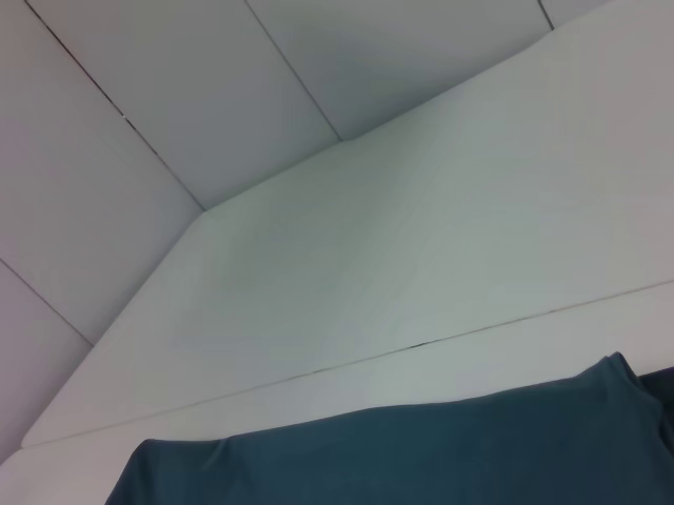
How much distance separates the camera from the surface at [172, 226]?

around 127.6 centimetres

The surface at [187, 288] is further than the surface at [548, 238] by how much?

around 48.0 centimetres

Can you estimate how far the surface at [325, 103] is from the surface at [234, 260]?

around 31.6 centimetres

What's the distance to the surface at [325, 103] from the camera position?

around 108.3 centimetres

Checking: how far is the surface at [234, 260] from my camera right now?

around 98.2 centimetres

The surface at [633, 168] or the surface at [156, 405], which one's closer?

the surface at [633, 168]

Compute the norm of the vector from the surface at [548, 238] to the surface at [187, 288].

around 64.0 centimetres

